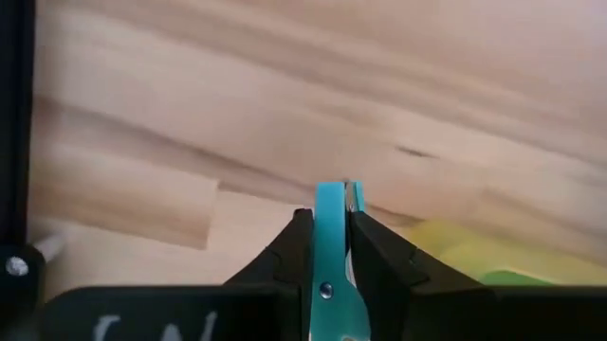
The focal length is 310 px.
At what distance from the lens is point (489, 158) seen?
7.40 inches

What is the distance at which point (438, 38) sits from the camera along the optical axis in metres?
0.17

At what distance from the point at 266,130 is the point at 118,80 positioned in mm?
80

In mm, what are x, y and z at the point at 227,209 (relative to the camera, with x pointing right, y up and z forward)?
(-47, -21, 181)

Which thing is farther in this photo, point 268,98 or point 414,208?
point 414,208

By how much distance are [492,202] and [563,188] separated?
0.05 m

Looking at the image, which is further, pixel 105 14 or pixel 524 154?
pixel 524 154

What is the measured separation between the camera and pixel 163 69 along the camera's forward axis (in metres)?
0.16

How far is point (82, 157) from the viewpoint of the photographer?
0.17 metres

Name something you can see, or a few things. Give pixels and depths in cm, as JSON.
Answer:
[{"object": "teal stapler remover", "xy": [329, 238], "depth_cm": 9.8}]

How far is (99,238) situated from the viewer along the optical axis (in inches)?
7.05

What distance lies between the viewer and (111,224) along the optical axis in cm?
17.8

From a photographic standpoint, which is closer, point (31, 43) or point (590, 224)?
point (31, 43)

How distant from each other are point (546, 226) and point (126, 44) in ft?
0.91

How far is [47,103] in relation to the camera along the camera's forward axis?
0.516 ft

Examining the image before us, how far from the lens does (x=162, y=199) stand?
17.6 centimetres

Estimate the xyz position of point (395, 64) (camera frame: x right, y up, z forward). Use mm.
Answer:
(49, 60, 168)

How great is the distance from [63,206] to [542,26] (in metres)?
0.29
